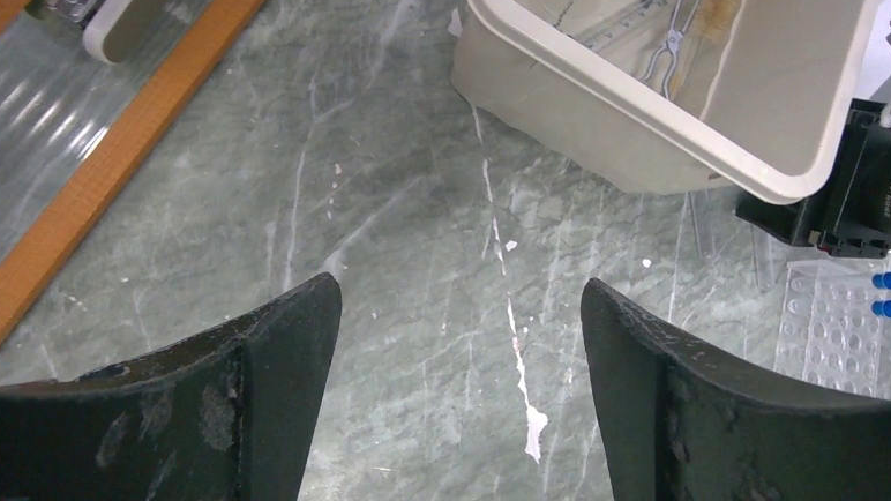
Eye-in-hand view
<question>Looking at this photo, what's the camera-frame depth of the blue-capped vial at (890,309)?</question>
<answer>340 mm</answer>
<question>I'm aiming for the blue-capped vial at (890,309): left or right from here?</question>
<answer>right</answer>
